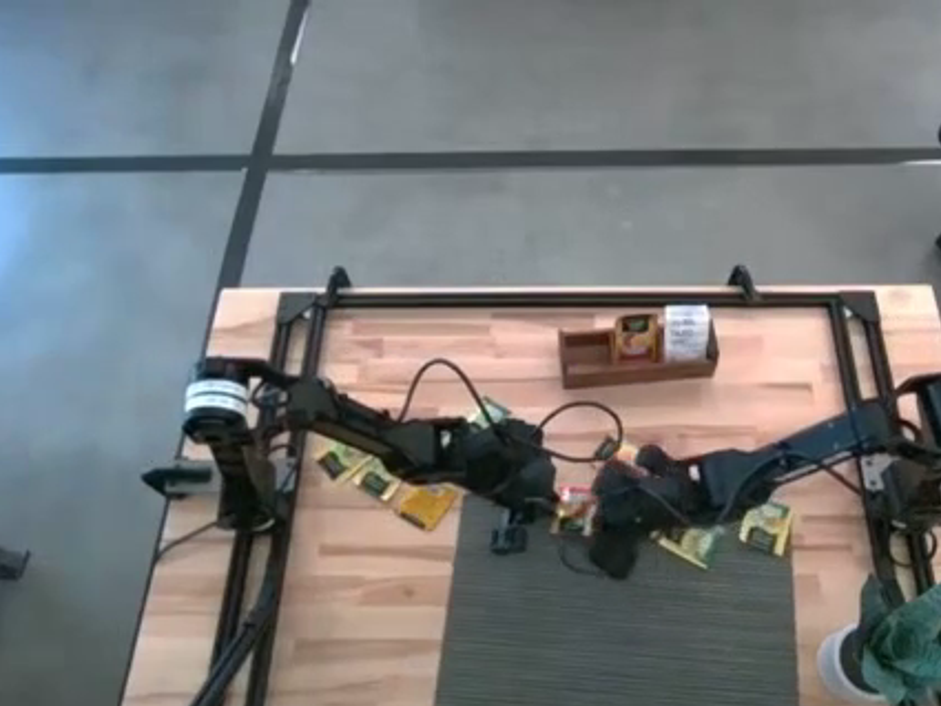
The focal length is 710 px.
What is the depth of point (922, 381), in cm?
70.3
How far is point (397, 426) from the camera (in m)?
0.831
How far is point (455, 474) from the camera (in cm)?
86.4
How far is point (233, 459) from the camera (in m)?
0.797
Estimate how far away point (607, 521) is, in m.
0.946
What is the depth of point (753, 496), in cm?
78.6
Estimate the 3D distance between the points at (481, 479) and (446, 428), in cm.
8.2
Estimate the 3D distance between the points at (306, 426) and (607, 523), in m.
0.417
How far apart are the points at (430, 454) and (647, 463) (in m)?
0.297
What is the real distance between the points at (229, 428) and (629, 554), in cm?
50.3
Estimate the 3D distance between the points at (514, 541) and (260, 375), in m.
0.385
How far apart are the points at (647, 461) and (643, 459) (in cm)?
0.7
